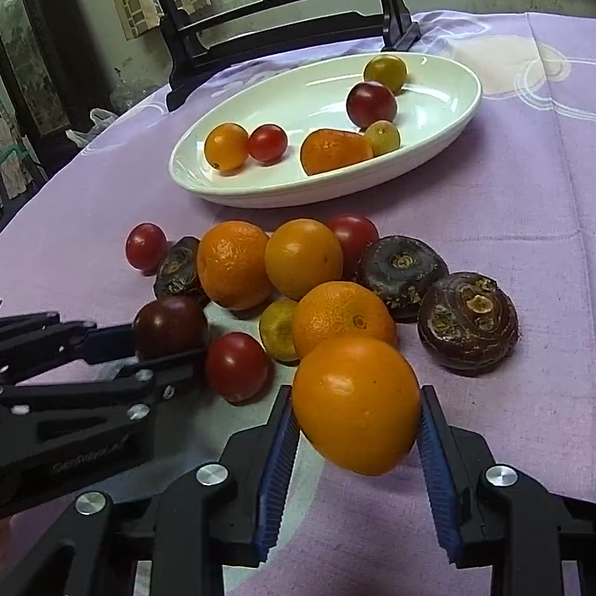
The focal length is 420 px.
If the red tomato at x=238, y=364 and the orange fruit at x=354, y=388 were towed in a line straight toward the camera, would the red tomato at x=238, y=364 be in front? no
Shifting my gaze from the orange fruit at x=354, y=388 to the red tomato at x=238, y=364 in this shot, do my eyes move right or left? left
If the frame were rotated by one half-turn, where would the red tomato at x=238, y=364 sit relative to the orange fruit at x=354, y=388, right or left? right
